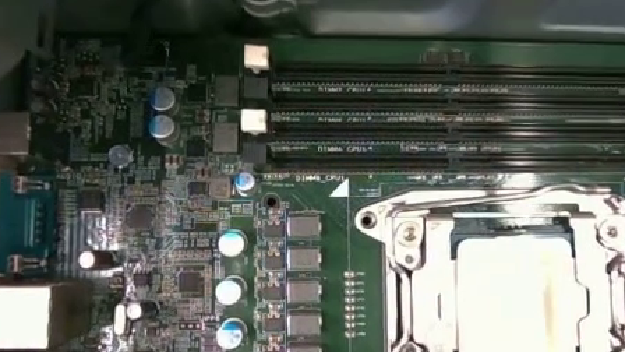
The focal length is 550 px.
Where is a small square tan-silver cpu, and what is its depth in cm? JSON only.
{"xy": [516, 299], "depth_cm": 17.8}
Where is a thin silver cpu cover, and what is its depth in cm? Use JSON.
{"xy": [428, 296], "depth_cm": 17.8}
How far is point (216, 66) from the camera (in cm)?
18.7
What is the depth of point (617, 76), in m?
0.195
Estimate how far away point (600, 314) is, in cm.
18.1
